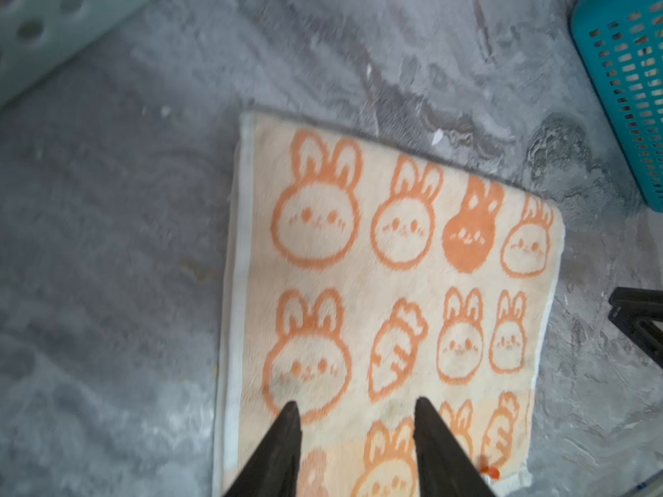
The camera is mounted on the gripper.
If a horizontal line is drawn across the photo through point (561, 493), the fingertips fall above it.
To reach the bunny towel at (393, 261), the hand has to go right.
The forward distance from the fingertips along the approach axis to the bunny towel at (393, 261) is 94 mm.
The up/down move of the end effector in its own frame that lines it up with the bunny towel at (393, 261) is 6 mm up.
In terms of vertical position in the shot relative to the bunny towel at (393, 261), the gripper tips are further down.
